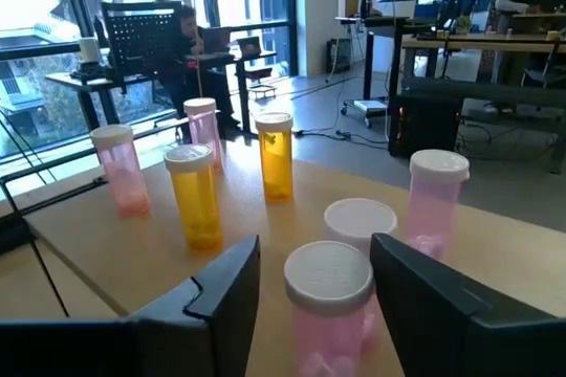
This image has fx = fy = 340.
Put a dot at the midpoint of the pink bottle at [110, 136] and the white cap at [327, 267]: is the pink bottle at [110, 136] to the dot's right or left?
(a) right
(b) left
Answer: b
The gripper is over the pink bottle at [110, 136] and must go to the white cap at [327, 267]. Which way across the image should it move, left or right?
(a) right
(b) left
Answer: a
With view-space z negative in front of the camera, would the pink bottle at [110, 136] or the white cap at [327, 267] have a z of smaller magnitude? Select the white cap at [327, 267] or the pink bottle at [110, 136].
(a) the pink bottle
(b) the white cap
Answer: b
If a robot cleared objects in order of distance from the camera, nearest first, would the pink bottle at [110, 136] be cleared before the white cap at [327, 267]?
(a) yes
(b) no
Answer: b
